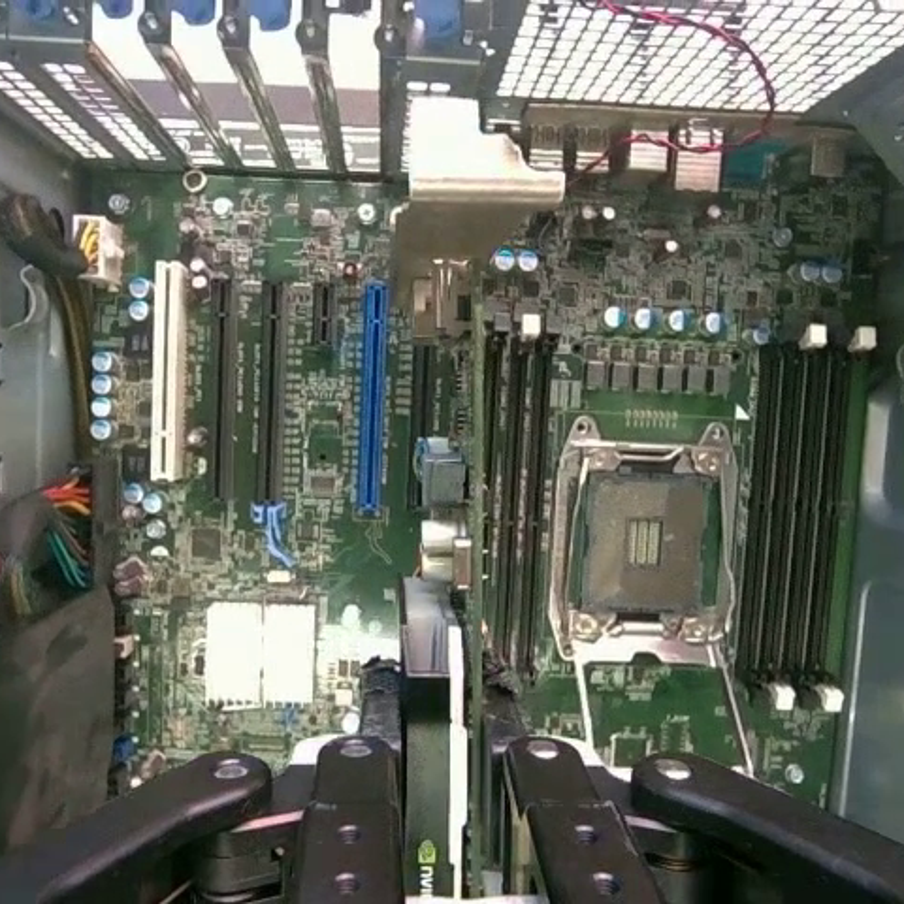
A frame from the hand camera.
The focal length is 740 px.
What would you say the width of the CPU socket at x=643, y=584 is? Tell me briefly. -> The CPU socket at x=643, y=584 has a width of 7.4 cm.
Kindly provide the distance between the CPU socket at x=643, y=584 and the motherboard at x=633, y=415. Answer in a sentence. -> Measured point to point, the CPU socket at x=643, y=584 and the motherboard at x=633, y=415 are 7.1 cm apart.
